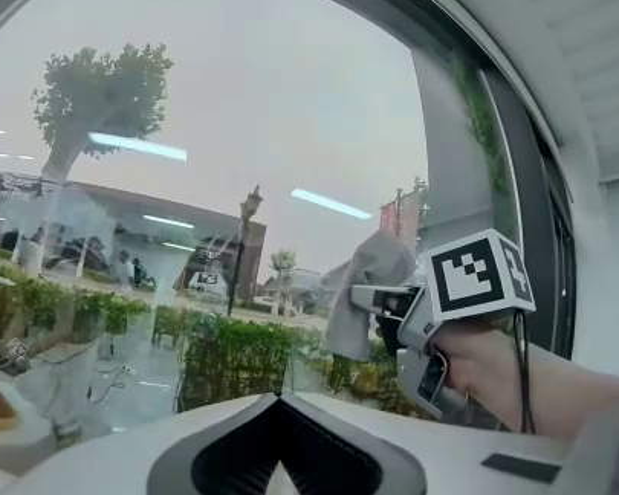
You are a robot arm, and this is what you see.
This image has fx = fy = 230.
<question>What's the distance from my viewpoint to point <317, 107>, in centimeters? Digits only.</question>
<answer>52.9</answer>
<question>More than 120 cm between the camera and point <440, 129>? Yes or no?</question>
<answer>No.</answer>
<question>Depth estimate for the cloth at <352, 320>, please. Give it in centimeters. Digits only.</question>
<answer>29.2</answer>
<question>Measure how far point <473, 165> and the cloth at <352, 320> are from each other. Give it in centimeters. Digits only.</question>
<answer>85.7</answer>
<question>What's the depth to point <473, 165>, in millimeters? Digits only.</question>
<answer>793</answer>
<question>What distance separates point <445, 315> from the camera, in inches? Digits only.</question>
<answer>6.7</answer>
